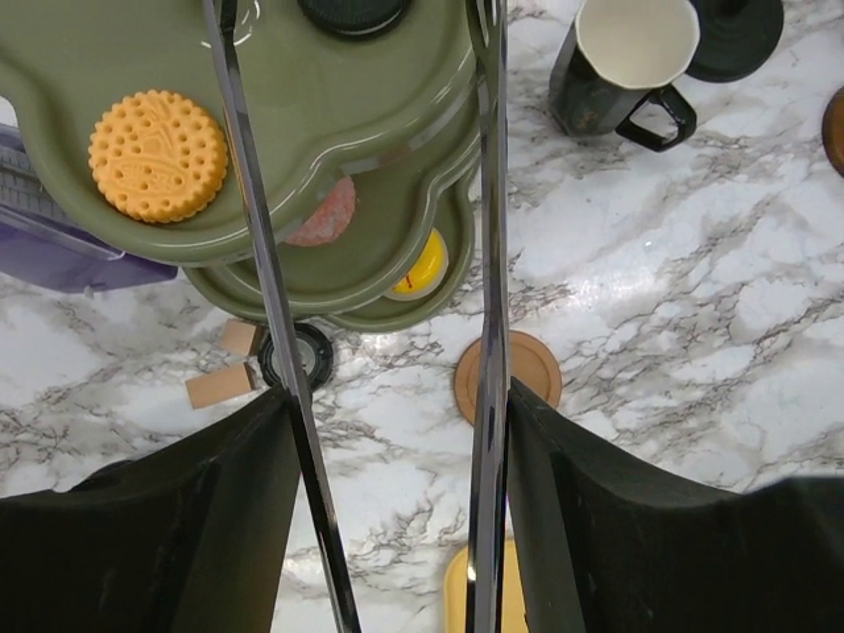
Suppose you drive the end effector forward by 0.16m. Would you still come up short of the orange biscuit? Answer yes or no.
Answer:
no
Does the orange biscuit appear on the right-hand side relative to the gripper? Answer yes or no.
Answer:
no
